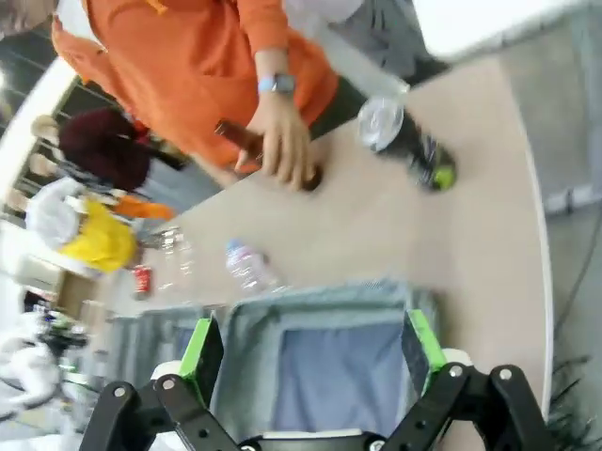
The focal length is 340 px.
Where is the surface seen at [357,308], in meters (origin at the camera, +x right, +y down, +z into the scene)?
(0.065, 0.091, 0.389)

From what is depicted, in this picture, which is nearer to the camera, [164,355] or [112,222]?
[164,355]

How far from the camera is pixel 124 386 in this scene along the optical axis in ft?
0.291

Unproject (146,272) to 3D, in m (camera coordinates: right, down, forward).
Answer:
(-0.510, 0.135, 1.024)

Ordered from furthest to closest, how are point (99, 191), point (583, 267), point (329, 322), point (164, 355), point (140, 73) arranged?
point (99, 191) > point (583, 267) > point (164, 355) > point (140, 73) > point (329, 322)

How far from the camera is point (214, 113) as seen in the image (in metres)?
0.687

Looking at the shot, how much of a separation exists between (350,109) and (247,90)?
251 millimetres

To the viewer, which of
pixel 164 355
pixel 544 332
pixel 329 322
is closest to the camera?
pixel 544 332

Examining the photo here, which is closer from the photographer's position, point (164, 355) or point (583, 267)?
point (164, 355)

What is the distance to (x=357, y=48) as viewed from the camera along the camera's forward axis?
1.039 metres

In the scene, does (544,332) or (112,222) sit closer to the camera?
(544,332)

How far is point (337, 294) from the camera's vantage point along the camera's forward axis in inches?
13.98

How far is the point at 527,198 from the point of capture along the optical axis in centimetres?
30.5

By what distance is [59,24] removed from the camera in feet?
1.688

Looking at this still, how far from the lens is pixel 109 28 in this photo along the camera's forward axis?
517mm

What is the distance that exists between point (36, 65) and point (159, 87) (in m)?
4.601

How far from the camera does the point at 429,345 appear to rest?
0.369ft

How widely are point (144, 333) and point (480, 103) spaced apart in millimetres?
767

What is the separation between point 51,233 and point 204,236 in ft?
6.245

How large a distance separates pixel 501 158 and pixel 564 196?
0.901 m

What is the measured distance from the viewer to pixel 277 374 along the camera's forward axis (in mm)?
461

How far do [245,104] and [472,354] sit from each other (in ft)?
2.065

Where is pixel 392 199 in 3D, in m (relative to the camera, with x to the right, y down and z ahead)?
(0.121, -0.043, 0.443)
